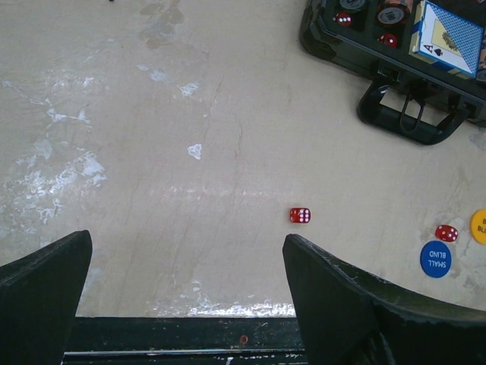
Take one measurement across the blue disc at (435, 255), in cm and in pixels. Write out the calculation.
Real size ~ 4.9 cm
Opposite edges: (435, 240), (435, 277)
Size in pixels = 277 - 240 = 37 px
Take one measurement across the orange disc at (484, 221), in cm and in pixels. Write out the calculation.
Real size ~ 4.9 cm
Opposite edges: (484, 209), (484, 244)
Size in pixels = 244 - 209 = 35 px
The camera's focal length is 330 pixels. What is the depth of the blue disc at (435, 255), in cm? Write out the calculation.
Depth = focal length * real size / size in pixels = 330 * 4.9 / 37 = 43.7 cm
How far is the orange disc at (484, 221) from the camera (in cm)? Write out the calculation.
Depth = focal length * real size / size in pixels = 330 * 4.9 / 35 = 46.2 cm
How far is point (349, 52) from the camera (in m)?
0.378
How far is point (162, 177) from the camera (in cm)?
35.3
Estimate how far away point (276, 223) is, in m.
0.382
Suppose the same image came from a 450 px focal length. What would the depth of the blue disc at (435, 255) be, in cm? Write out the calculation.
Depth = focal length * real size / size in pixels = 450 * 4.9 / 37 = 59.6 cm
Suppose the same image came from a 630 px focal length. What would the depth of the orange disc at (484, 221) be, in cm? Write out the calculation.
Depth = focal length * real size / size in pixels = 630 * 4.9 / 35 = 88.2 cm
